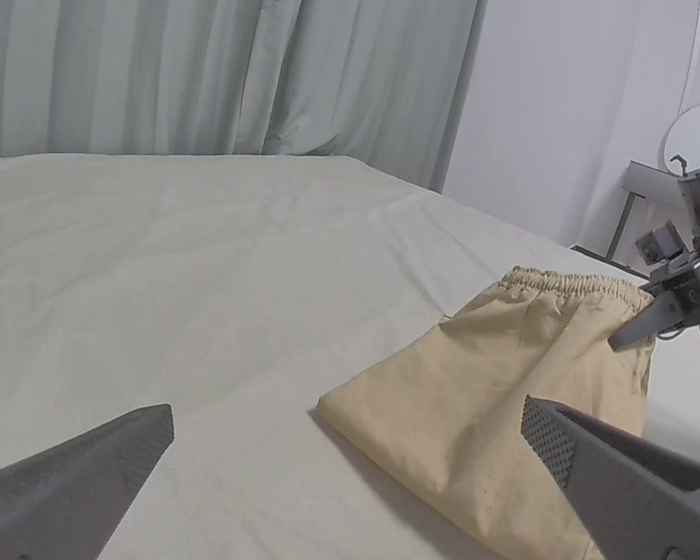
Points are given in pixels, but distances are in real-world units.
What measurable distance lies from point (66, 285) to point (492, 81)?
86.09 inches

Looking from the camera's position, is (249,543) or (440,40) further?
(440,40)

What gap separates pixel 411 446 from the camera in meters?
0.30

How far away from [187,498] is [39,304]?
0.28m

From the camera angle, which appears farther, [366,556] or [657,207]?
[657,207]

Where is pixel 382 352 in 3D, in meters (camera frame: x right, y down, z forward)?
(0.038, 0.086, 0.445)

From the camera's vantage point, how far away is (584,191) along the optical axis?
1988 mm

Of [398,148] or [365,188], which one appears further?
[398,148]

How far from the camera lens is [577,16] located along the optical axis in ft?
4.86

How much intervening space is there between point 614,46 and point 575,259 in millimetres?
1418

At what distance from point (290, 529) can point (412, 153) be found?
6.447ft

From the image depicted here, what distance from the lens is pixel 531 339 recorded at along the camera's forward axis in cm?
32.2

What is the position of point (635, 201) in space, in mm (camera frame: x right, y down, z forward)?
(1799, -437, 1986)

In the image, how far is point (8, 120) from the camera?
70.2 centimetres

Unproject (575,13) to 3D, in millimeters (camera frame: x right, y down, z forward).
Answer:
(1206, -1348, 1477)

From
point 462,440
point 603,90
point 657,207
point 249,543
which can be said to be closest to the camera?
point 249,543

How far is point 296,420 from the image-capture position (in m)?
0.33

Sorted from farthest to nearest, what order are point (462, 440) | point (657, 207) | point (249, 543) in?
point (657, 207) → point (462, 440) → point (249, 543)

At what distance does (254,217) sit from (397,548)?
63.9cm

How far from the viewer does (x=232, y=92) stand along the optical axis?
116.4 cm

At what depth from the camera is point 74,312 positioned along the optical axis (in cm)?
36.2

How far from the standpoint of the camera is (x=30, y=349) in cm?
29.7

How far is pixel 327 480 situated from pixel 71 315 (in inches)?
12.50
